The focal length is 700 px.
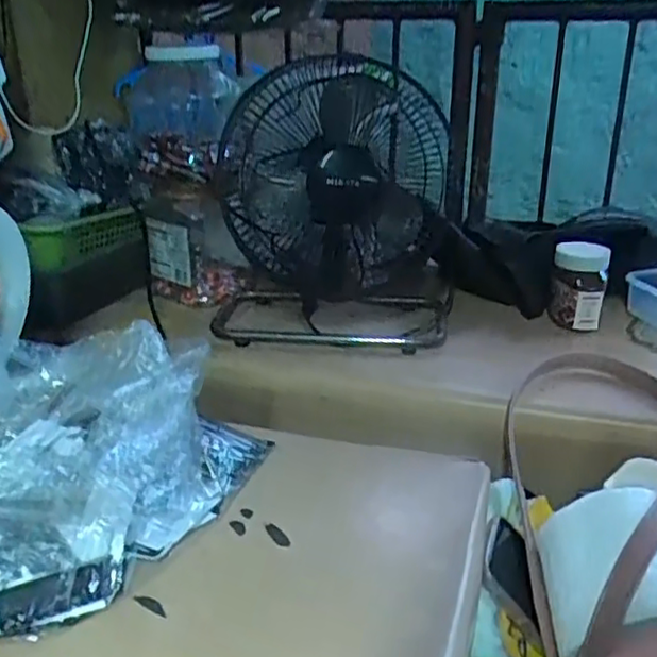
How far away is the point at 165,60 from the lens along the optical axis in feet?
2.870

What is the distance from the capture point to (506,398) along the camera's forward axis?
0.748 m

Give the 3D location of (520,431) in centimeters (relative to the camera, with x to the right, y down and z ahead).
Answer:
(20.0, 10.7, 73.1)

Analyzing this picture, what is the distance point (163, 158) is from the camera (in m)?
0.905

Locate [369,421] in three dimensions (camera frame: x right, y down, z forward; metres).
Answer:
(0.045, 0.102, 0.766)

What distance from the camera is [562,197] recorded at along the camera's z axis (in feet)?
8.014

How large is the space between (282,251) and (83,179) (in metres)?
0.321

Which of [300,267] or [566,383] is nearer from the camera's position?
[566,383]

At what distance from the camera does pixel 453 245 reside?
2.887 feet

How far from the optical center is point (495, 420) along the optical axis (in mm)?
738

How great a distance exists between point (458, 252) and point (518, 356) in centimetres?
16.7

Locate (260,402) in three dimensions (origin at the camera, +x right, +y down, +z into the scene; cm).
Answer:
(-7.8, 8.6, 81.2)

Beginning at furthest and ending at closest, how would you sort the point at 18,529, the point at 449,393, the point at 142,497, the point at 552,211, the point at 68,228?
the point at 552,211
the point at 68,228
the point at 449,393
the point at 142,497
the point at 18,529

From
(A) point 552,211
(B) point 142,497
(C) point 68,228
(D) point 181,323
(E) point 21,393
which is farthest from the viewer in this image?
(A) point 552,211

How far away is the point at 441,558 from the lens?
0.483 metres

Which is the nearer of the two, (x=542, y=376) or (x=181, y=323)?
(x=542, y=376)

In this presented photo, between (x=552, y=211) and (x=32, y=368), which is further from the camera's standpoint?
(x=552, y=211)

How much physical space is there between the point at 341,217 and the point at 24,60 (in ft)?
1.984

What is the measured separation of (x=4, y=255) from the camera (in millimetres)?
667

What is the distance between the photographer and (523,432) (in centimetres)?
73.0

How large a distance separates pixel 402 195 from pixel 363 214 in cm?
5.9

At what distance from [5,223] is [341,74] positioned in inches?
15.49

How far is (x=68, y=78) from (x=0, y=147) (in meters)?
0.248
